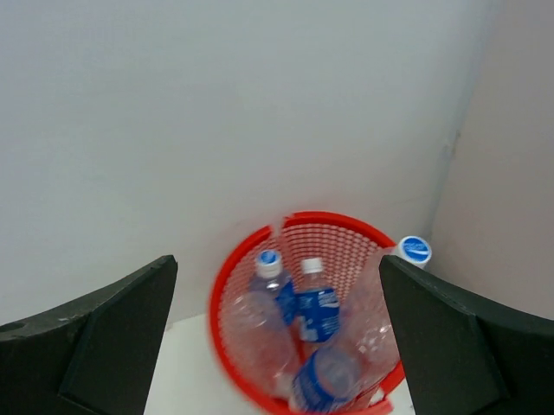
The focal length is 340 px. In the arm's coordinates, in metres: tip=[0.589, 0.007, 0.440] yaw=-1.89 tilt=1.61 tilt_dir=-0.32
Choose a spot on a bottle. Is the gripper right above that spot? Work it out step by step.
Bottle: at (270, 278)
Going straight down, the gripper lands at: (298, 401)
Error right in the image: about -0.031 m
Error up in the image: about 0.150 m
Image right, in the arm's axes = (cos(yaw), sin(yaw)) = (cos(-1.89), sin(-1.89)) = (-0.314, -0.949)
Image up, in the arm's axes = (-sin(yaw), cos(yaw)) = (0.949, -0.314)
Move = error right * image right + error up * image up = -0.031 * (-0.314, -0.949) + 0.150 * (0.949, -0.314) = (0.152, -0.018) m
Target = tip + move = (0.589, 0.007) + (0.152, -0.018) = (0.741, -0.011) m
Length of the move = sqrt(0.152^2 + (-0.018)^2) = 0.153 m
Lined up (within 0.02 m)? 0.153 >= 0.02, so no
